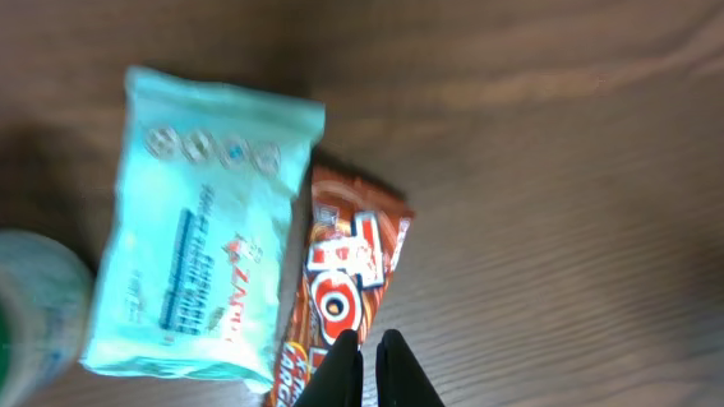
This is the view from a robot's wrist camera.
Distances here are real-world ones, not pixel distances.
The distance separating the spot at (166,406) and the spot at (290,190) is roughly 12.0 cm.
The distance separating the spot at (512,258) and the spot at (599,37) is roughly 13.0 cm.
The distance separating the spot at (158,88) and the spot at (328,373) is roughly 15.3 cm.
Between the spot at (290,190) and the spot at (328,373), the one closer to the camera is the spot at (328,373).
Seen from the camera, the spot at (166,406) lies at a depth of 19.6 cm.
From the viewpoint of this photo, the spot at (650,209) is 23.2 cm away.
